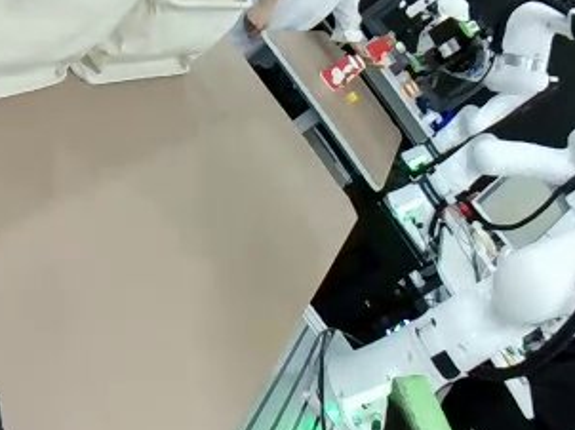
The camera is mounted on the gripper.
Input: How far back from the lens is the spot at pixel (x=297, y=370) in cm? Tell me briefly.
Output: The depth is 99.1 cm.
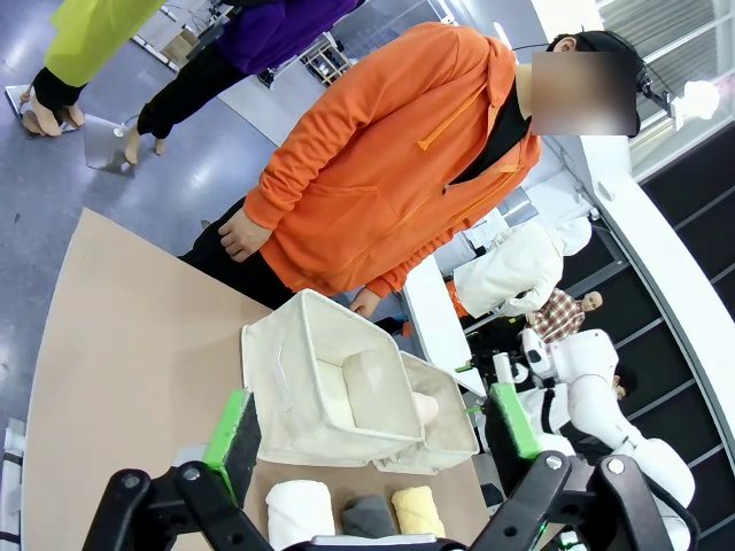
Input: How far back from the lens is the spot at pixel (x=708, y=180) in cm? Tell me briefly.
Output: The depth is 351.4 cm.
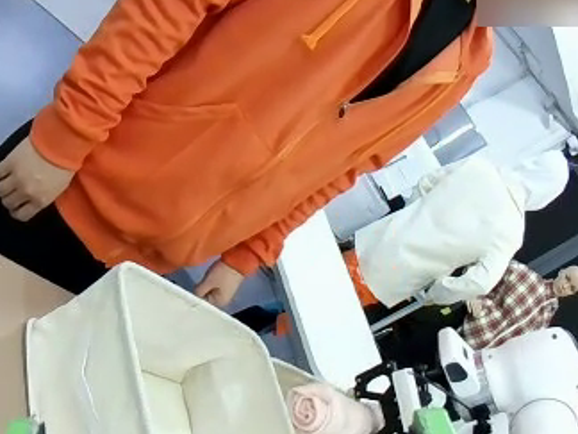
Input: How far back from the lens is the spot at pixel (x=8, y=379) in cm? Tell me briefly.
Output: The depth is 55.3 cm.
